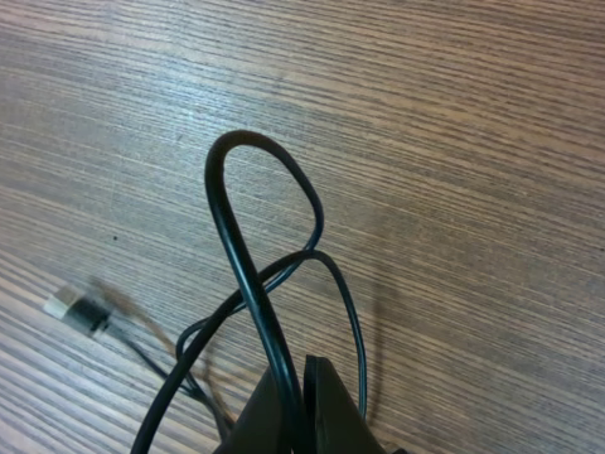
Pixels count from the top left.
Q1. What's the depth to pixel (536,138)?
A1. ~16.4 cm

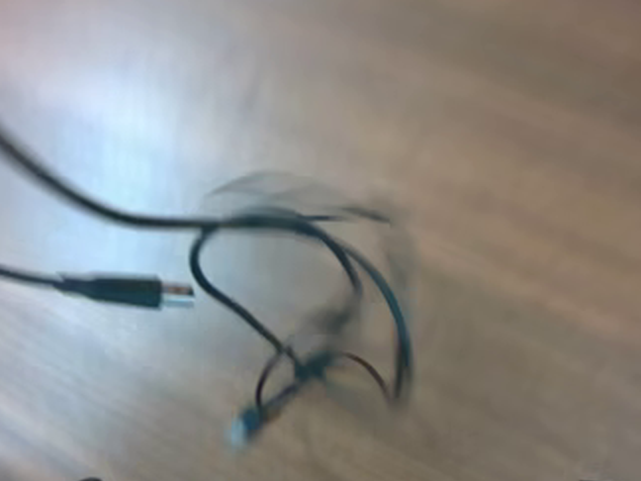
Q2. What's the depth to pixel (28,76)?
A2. ~53.7 cm

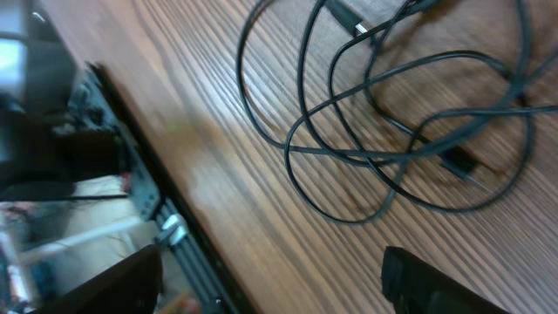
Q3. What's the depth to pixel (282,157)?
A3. ~24.5 cm

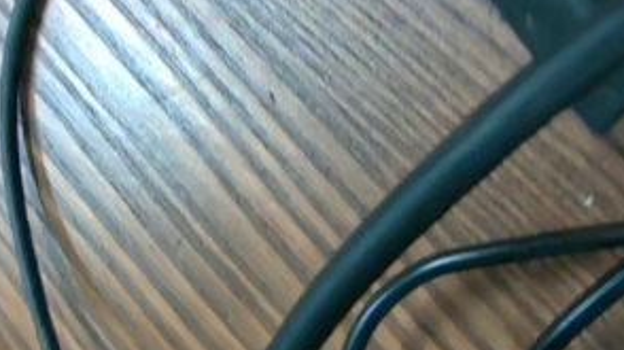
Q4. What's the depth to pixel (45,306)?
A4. ~16.1 cm

